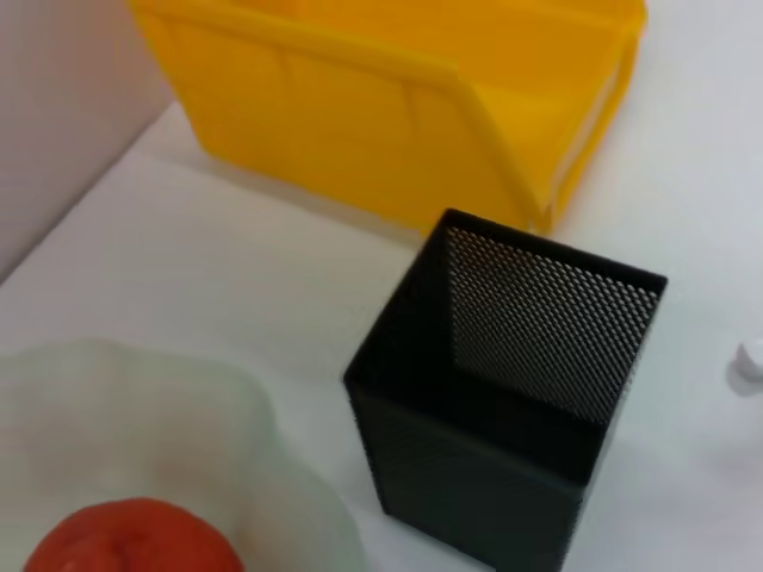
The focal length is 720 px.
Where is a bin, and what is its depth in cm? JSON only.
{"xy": [395, 107], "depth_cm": 29.1}
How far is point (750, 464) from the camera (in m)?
0.280
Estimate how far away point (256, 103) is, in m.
0.341
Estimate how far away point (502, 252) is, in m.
0.235
